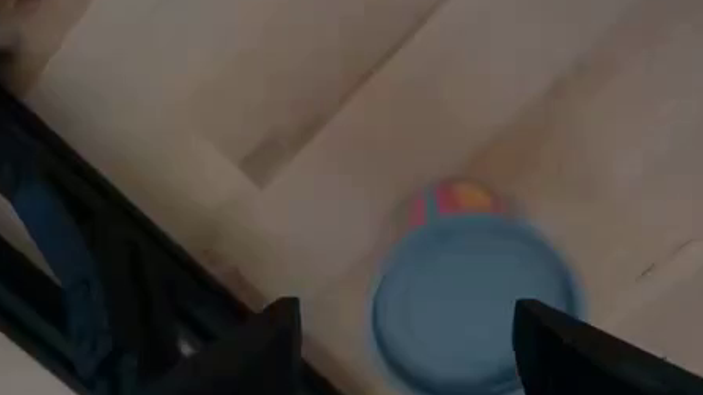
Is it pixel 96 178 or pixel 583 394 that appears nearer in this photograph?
pixel 583 394

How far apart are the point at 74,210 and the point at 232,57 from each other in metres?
0.079

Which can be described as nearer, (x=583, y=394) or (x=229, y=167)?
(x=583, y=394)

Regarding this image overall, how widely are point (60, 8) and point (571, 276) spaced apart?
7.89 inches

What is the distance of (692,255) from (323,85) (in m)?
0.160

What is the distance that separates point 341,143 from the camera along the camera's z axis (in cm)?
19.8

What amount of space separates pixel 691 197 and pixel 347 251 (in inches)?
5.32

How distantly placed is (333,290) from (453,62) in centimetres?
10.2

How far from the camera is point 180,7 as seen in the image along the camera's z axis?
0.190 metres

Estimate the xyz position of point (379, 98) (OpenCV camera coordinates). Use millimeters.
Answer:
(10, -36, 192)

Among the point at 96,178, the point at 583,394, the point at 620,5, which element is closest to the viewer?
the point at 583,394

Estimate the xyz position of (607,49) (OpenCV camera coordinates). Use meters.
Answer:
(0.090, -0.052, 0.181)

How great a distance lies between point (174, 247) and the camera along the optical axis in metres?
0.210

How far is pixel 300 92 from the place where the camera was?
7.65 inches

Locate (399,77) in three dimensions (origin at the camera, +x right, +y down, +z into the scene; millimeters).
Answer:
(18, -43, 190)

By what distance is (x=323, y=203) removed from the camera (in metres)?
0.205

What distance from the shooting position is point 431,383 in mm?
157

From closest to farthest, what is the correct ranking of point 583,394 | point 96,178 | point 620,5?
point 583,394
point 620,5
point 96,178

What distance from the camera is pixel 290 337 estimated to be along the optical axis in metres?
0.094

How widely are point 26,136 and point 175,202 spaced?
0.056 meters

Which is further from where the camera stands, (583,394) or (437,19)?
(437,19)

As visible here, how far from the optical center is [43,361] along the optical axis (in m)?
0.199

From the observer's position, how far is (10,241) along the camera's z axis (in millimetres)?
207
